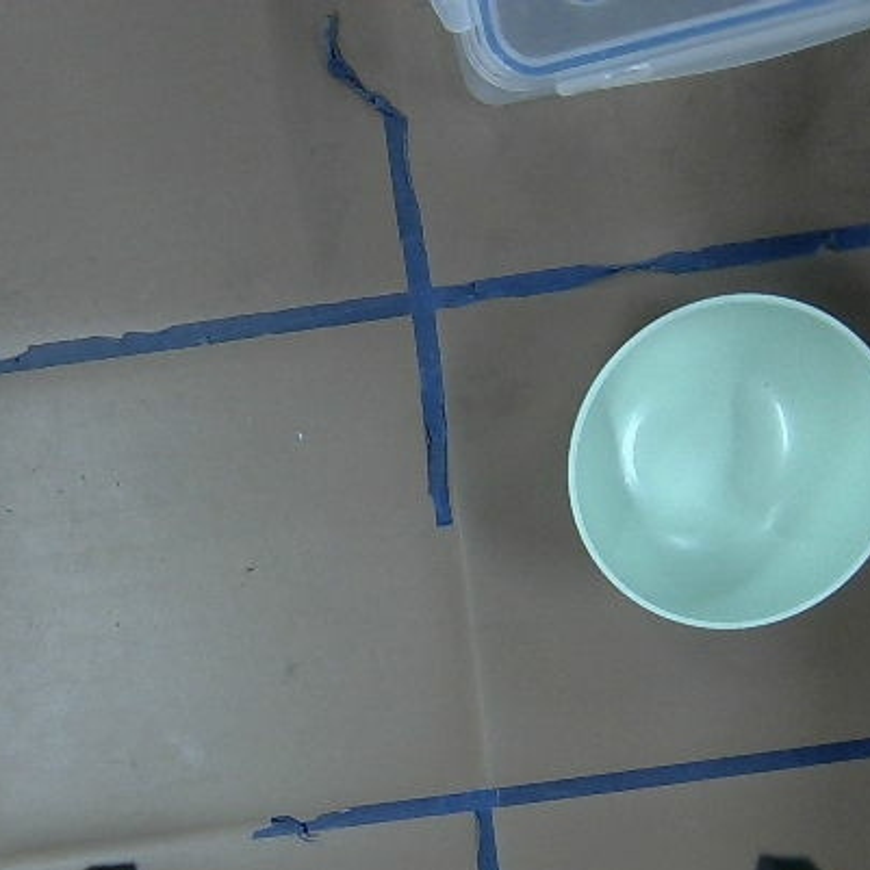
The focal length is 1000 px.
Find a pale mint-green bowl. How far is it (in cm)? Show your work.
Pixel: (740, 443)
Edges: (736, 296), (736, 628)
Apparent span = 628 - 296 = 332 px
True span ≈ 13.7 cm
Distance = focal length × true span / apparent span = 1000 × 13.7 / 332 = 41.3 cm
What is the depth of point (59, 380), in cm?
44.6
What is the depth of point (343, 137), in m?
0.43
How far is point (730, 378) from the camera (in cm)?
44.3
